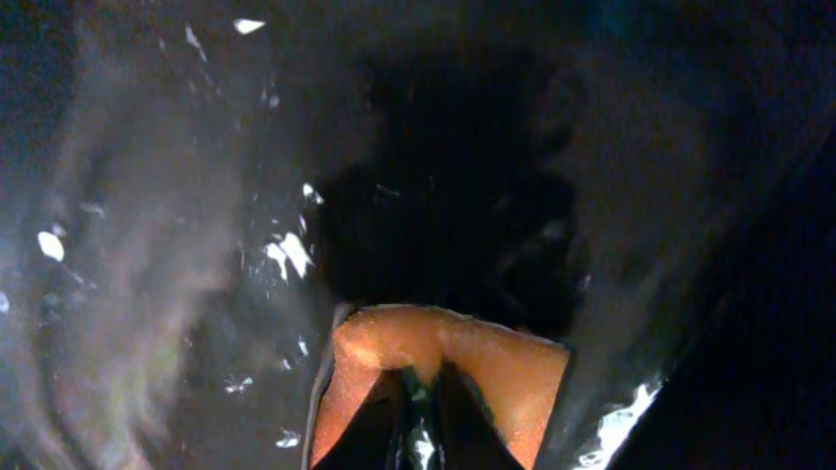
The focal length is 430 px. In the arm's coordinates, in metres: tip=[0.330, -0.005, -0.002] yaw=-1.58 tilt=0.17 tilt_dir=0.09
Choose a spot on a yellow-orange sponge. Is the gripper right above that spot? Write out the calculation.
Yellow-orange sponge: pixel (503, 372)
Going straight down, the gripper lands at: (417, 385)
Offset right in the image ~ 0.018 m
Offset up in the image ~ 0.007 m
Image right, in the arm's axes = (cos(yaw), sin(yaw)) = (cos(-1.58), sin(-1.58)) = (-0.009, -1.000)
Image up, in the arm's axes = (-sin(yaw), cos(yaw)) = (1.000, -0.009)
Move = offset right * image right + offset up * image up = 0.018 * (-0.009, -1.000) + 0.007 * (1.000, -0.009) = (0.007, -0.018) m
Goal = tip + move = (0.330, -0.005) + (0.007, -0.018) = (0.337, -0.023) m
Distance to move = sqrt(0.007**2 + (-0.018)**2) = 0.019 m
Lined up (within 0.02 m)? 0.019 < 0.02, so yes
